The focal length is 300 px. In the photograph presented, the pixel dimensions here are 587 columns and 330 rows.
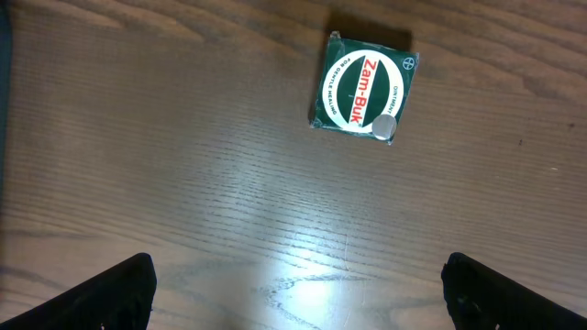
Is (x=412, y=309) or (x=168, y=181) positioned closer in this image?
(x=168, y=181)

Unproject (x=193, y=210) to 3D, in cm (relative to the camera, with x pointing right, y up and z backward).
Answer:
(-9.0, -3.8, -25.8)

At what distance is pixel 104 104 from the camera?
9.20 inches

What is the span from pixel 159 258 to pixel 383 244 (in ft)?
0.673

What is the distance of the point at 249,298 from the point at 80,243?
16.4 centimetres

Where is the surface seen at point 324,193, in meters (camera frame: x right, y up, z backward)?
(0.023, -0.023, -0.252)

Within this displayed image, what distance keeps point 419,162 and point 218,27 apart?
0.187 metres

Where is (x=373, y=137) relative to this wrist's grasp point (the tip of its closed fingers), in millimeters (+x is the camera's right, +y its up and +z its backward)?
(56, 54, -117)

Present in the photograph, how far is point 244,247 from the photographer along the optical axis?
0.268m

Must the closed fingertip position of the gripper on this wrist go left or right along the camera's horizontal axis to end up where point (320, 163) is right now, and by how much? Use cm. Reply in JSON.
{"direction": "right", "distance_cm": 2.0}

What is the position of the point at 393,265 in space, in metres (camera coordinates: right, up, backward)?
(0.088, -0.090, -0.270)

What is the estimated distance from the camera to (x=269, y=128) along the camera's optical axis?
237 millimetres

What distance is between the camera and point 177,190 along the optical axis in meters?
0.253

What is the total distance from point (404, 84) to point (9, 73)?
0.296 m

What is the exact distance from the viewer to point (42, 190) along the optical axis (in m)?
0.256

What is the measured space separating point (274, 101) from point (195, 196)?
10.6cm

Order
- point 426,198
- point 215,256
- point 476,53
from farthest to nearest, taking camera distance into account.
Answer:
point 215,256 → point 426,198 → point 476,53

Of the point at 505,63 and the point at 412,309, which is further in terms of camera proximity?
the point at 412,309

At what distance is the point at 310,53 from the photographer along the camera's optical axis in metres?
0.220

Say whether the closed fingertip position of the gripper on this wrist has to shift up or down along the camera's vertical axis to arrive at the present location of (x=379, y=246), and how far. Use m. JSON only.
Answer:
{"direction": "down", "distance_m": 0.037}

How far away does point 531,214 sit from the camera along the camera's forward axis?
252mm

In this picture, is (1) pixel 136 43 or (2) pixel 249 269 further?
(2) pixel 249 269

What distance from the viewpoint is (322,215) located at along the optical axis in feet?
0.844

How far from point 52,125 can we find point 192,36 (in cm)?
13.8

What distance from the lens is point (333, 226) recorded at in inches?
10.24

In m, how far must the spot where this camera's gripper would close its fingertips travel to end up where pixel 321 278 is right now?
0.194

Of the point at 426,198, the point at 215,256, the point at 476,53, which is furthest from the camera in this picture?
the point at 215,256
